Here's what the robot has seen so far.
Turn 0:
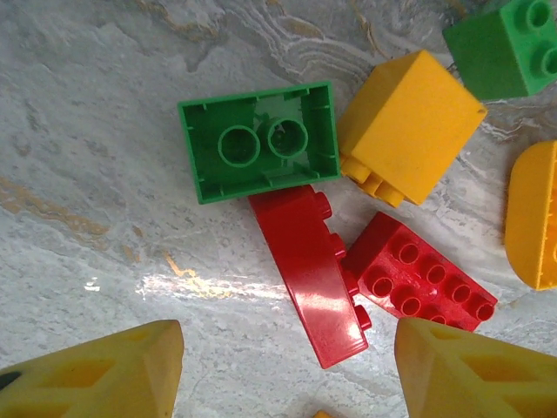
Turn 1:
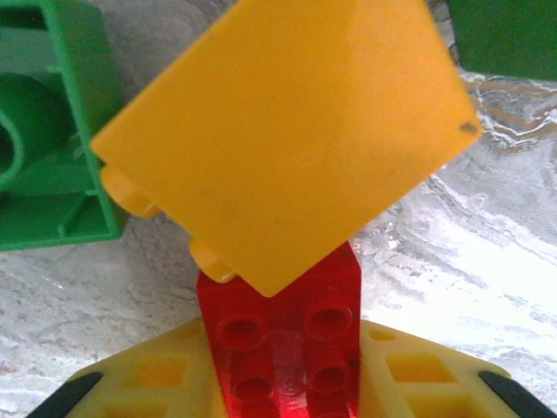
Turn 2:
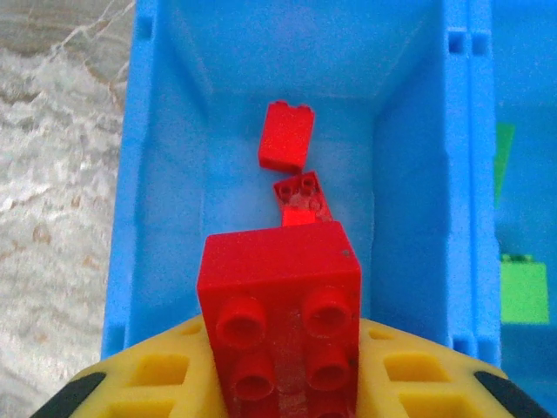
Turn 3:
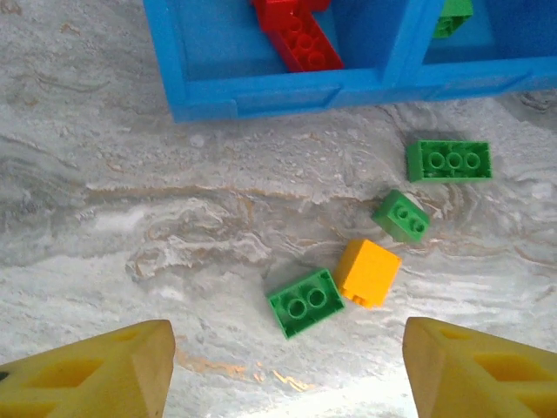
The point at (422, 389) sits 8.2 cm from the camera.
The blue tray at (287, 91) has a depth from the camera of 22.1 cm.
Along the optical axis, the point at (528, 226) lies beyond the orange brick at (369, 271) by 6.2 cm.
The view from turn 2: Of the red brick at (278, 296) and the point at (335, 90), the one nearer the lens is the red brick at (278, 296).
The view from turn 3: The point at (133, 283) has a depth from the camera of 24.3 cm.
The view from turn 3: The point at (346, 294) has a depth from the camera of 23.9 cm.
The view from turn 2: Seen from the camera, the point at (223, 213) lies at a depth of 25.3 cm.
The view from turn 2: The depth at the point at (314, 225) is 7.6 cm.
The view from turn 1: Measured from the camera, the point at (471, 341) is 11.7 cm away.
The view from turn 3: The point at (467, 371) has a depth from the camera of 6.3 cm.
